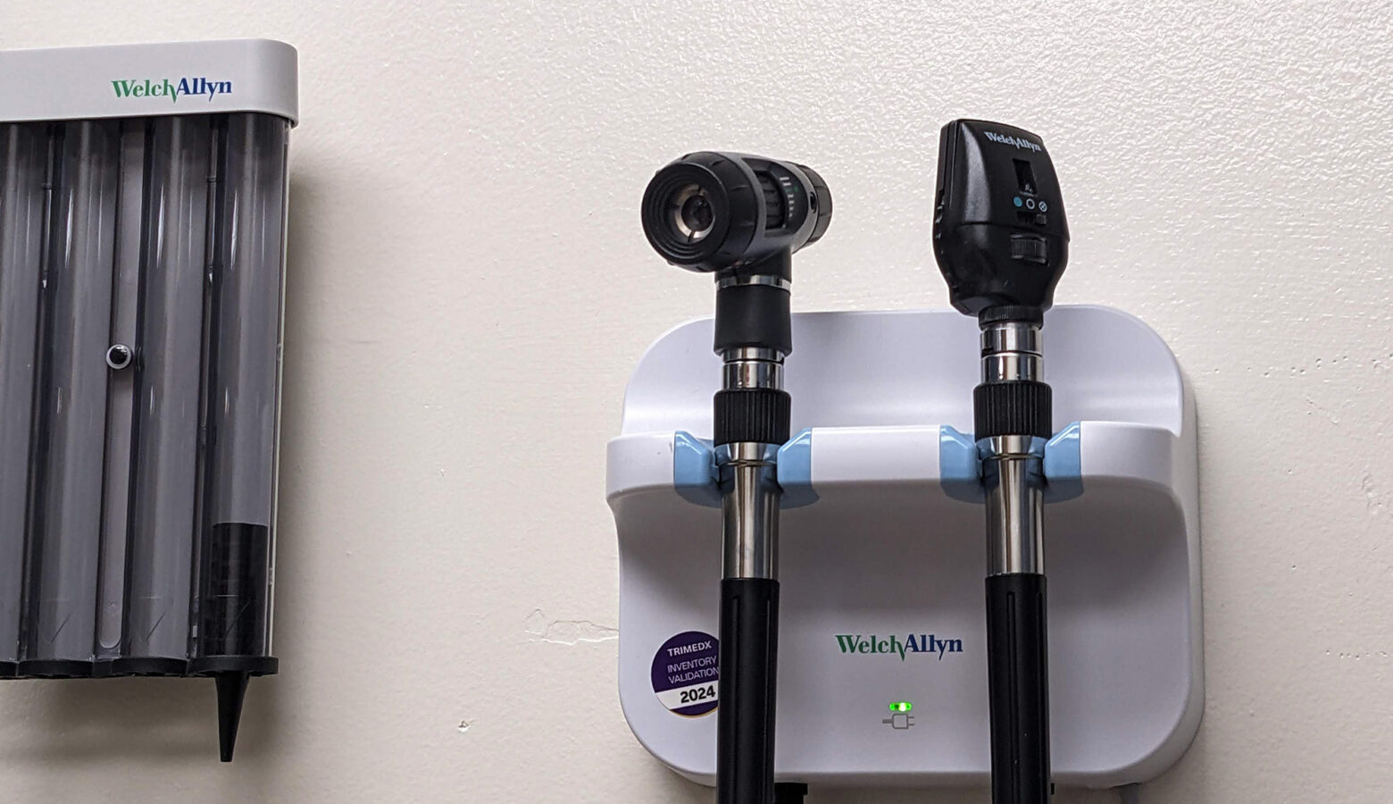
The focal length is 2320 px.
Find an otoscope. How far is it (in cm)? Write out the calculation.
Location: (748, 408)
Edges: (738, 158), (754, 799)
Size in the image = sqrt((754 - 738)^2 + (799 - 158)^2) = 641 px
True size: about 19.4 cm
Distance = focal length * true size / size in the image = 2320 * 19.4 / 641 = 70.2 cm
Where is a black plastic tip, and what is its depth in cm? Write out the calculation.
Location: (229, 711)
Edges: (224, 761), (233, 674)
Size in the image = sqrt((233 - 224)^2 + (761 - 674)^2) = 87 px
True size: about 2.9 cm
Distance = focal length * true size / size in the image = 2320 * 2.9 / 87 = 77.3 cm
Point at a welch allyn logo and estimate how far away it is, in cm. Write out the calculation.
Location: (898, 644)
Edges: (838, 642), (962, 647)
Size in the image = sqrt((962 - 838)^2 + (647 - 642)^2) = 124 px
True size: about 3.9 cm
Distance = focal length * true size / size in the image = 2320 * 3.9 / 124 = 73.0 cm
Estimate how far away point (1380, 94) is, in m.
0.76
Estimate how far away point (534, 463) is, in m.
0.80
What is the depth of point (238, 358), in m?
0.78
